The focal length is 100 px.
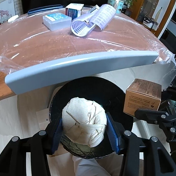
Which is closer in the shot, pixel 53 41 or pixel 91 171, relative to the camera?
pixel 53 41

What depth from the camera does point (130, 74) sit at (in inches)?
46.44

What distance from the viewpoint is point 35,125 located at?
28.25 inches

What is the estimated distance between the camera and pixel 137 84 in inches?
5.81

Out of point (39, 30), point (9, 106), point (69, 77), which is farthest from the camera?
point (9, 106)

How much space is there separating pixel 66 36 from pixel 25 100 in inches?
36.01

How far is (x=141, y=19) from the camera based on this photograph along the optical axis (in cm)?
152.4

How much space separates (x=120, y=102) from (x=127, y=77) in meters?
0.96

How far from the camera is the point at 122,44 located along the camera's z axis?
189 mm

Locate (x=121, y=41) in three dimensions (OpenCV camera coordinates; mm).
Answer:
(79, -112, 196)

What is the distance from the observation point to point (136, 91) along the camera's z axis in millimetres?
127

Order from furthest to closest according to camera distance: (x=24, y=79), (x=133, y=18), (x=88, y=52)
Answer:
1. (x=133, y=18)
2. (x=88, y=52)
3. (x=24, y=79)

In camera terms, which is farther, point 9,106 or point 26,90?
point 9,106

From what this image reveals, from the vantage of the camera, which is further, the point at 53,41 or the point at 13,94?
the point at 53,41

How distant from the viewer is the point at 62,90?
0.869 ft

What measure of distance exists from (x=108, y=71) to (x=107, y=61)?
0.03 meters

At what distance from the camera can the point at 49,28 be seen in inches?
7.43

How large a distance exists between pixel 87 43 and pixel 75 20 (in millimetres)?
54

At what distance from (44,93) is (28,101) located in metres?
0.20

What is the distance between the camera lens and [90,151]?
21.6 centimetres

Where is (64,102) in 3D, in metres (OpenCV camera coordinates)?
(-0.069, 0.042, 0.278)

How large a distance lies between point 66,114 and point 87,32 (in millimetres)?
163

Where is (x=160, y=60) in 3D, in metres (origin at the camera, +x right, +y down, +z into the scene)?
(0.191, -0.074, 0.191)
